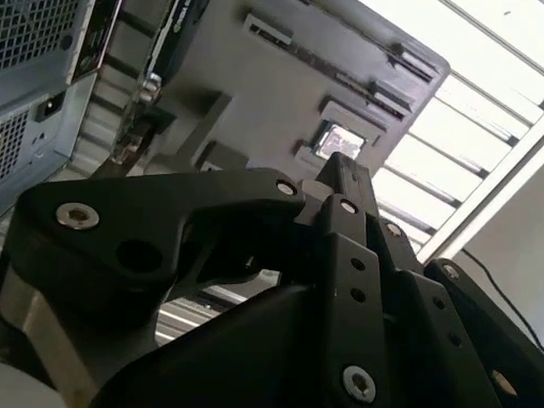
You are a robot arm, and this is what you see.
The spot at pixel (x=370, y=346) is 0.301 m above the tabletop.
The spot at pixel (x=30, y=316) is 0.299 m above the tabletop.
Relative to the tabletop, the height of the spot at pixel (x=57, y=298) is 0.300 m.
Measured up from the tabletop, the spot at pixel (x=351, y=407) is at 0.314 m.
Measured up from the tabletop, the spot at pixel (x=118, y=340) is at 0.303 m.
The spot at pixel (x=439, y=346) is 0.296 m above the tabletop.
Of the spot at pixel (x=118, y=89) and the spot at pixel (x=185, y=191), the spot at pixel (x=118, y=89) is lower.
